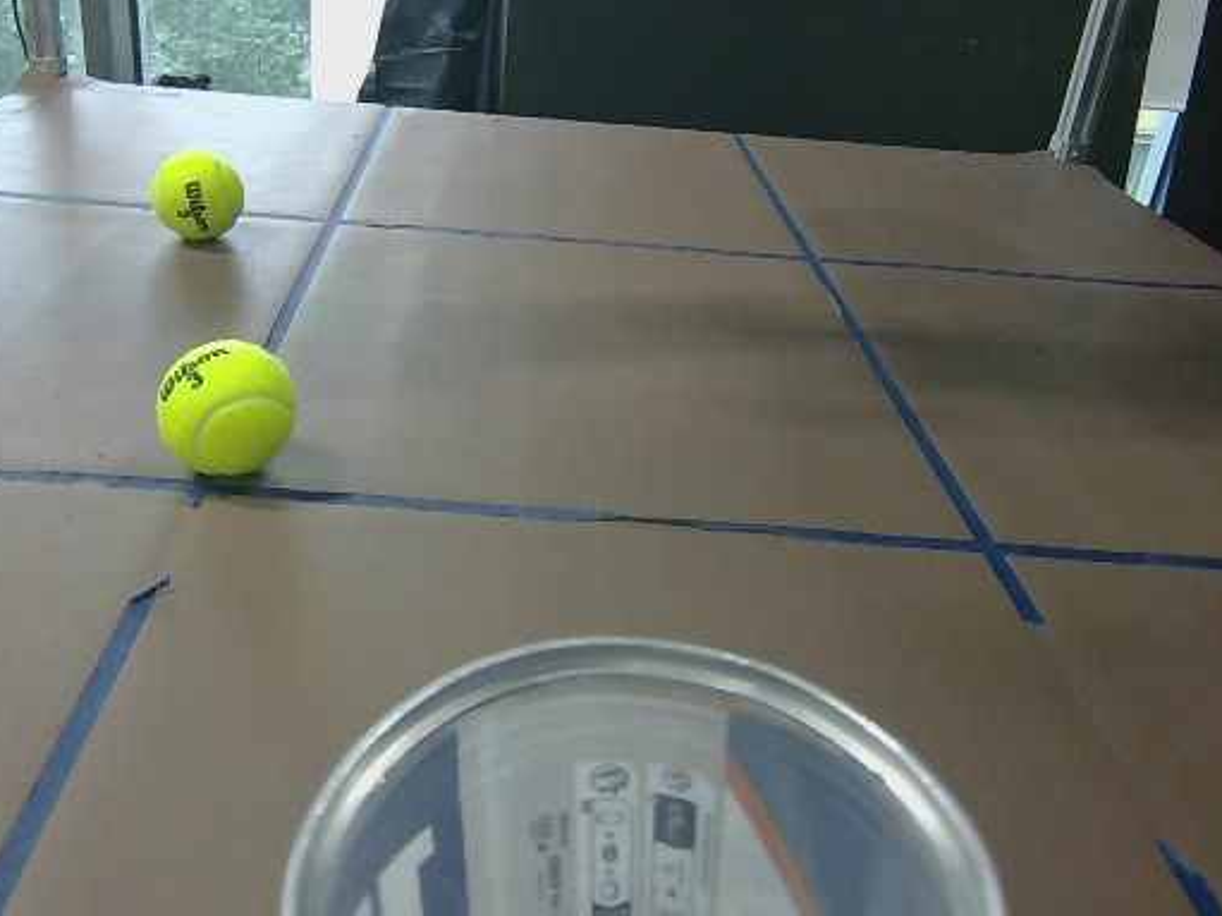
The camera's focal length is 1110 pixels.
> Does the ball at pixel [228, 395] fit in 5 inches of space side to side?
yes
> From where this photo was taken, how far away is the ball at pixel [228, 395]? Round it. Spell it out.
twenty-one inches
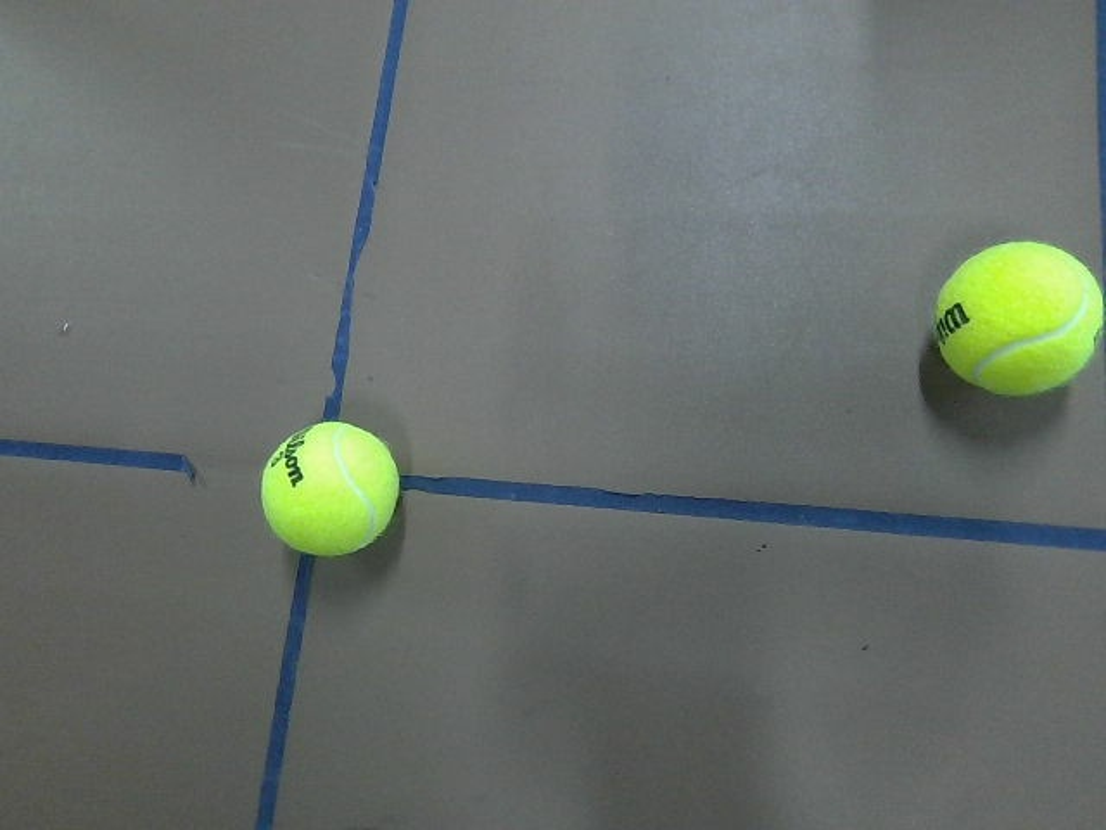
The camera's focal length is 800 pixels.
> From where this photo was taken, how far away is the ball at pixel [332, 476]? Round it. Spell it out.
fifteen inches
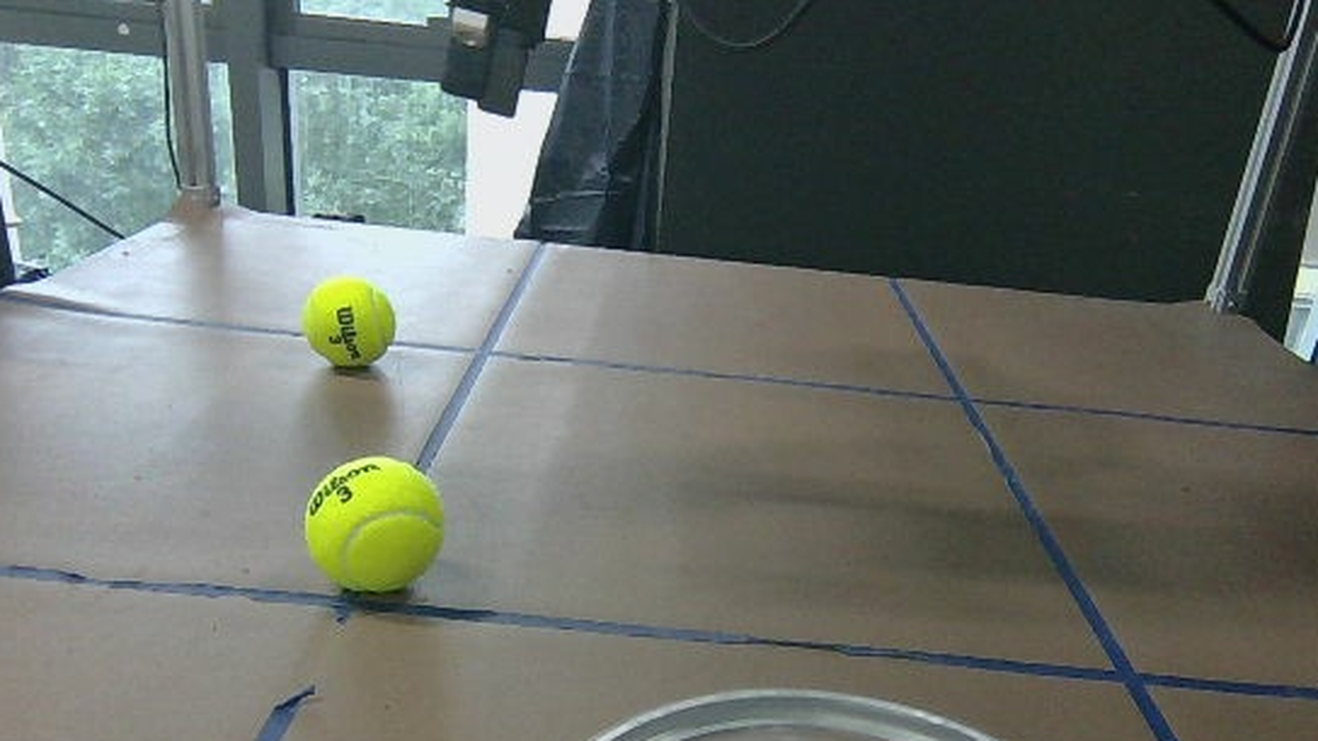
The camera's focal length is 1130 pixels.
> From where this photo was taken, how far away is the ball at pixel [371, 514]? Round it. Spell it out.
twenty-one inches
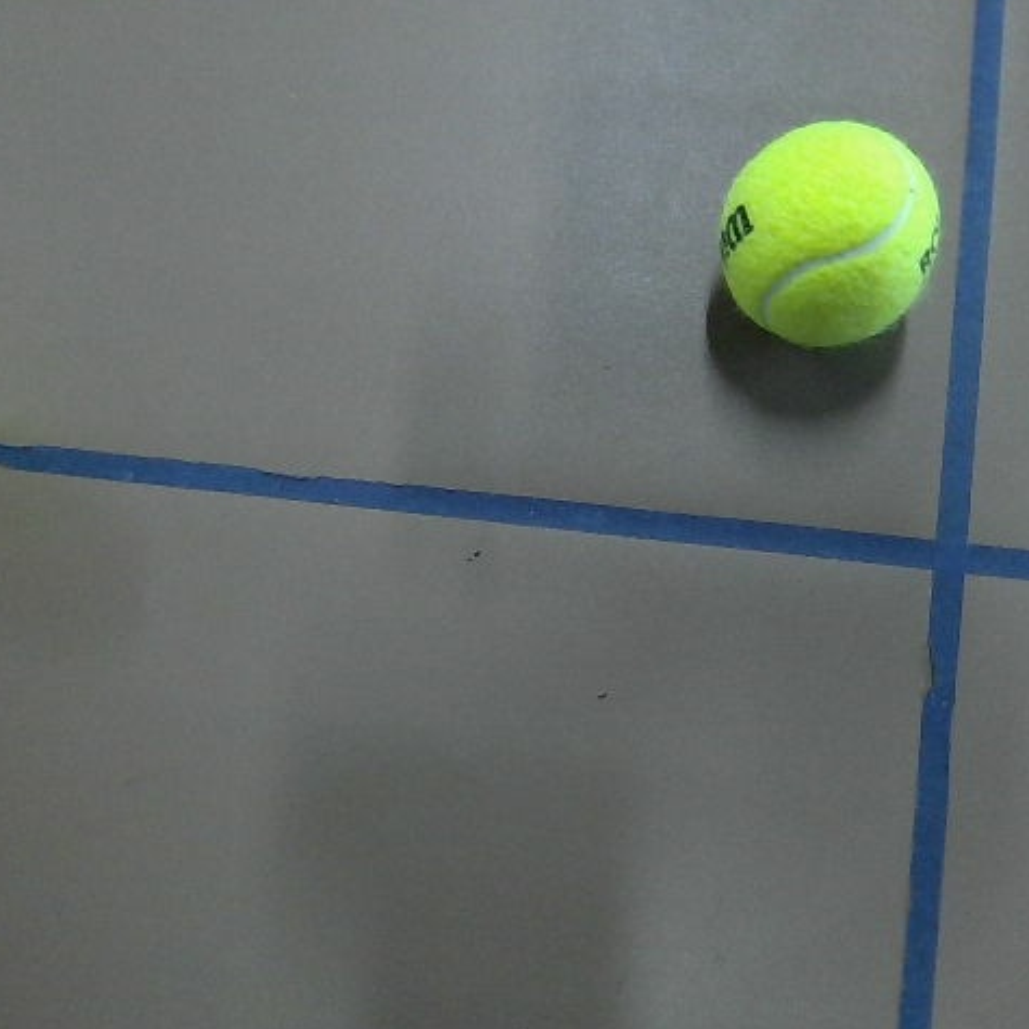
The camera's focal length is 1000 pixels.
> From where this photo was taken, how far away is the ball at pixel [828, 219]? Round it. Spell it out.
eleven inches
